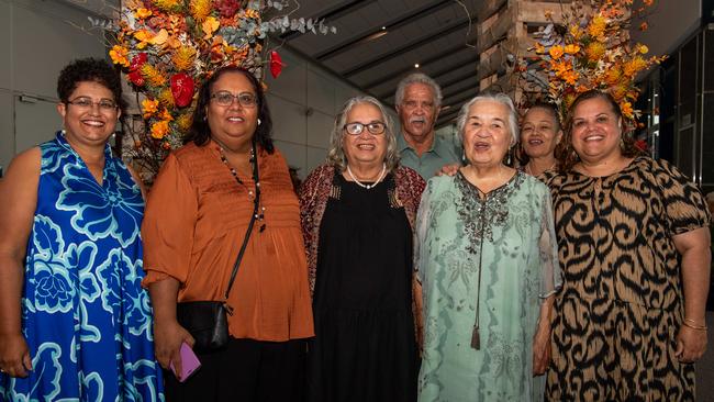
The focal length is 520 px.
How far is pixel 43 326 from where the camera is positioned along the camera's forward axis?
212cm

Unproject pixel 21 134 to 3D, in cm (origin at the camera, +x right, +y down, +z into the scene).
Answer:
(-427, -85, 662)

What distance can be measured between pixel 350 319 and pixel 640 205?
4.71ft

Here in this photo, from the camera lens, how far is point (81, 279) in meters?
2.17

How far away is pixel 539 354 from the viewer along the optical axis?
242cm

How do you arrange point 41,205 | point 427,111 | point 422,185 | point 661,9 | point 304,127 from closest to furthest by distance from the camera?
point 41,205 → point 422,185 → point 427,111 → point 661,9 → point 304,127

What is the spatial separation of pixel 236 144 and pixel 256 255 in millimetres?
530

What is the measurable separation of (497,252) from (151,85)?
1.86m

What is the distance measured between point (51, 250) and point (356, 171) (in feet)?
4.69

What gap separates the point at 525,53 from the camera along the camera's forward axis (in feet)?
11.3

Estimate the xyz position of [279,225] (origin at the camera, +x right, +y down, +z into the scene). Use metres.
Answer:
(-0.36, 0.11, 2.40)

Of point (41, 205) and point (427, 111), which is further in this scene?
point (427, 111)

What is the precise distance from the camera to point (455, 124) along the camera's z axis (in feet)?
9.31

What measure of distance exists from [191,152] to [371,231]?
92 centimetres

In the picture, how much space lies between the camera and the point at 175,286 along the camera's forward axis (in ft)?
7.10

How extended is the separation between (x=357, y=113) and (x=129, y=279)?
4.42ft

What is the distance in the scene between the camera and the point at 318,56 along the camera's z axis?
453 inches

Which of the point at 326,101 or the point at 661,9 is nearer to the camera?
the point at 661,9

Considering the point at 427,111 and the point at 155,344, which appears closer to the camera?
the point at 155,344

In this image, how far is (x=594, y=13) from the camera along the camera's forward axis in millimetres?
3139

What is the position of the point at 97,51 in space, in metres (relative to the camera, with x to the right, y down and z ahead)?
(-3.89, -2.24, 7.79)

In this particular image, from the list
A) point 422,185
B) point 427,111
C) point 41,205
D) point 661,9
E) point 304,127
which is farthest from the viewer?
point 304,127

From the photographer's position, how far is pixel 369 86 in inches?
576
